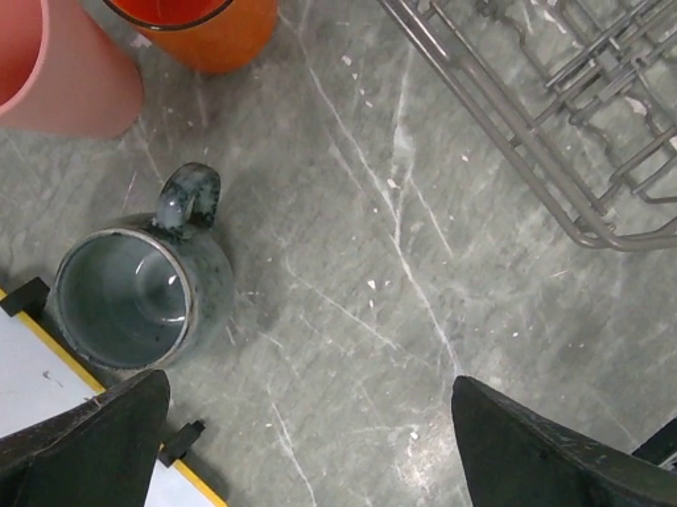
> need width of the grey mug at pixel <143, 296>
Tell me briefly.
4.0 inches, roughly.
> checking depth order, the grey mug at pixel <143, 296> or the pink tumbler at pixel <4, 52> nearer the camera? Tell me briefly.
The pink tumbler is closer.
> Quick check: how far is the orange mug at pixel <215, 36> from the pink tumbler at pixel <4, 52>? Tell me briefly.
It comes to 4.8 inches.
